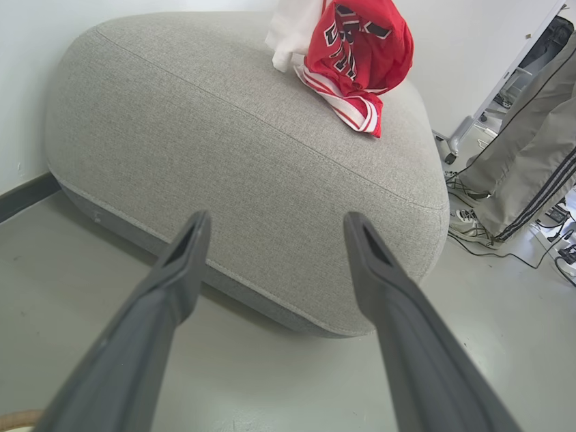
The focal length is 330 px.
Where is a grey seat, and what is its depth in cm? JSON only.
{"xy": [189, 131], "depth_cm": 39.2}
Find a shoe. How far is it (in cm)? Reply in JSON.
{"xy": [468, 230], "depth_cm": 111.8}
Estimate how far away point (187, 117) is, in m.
0.389
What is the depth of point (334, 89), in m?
0.441
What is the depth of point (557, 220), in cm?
171.5
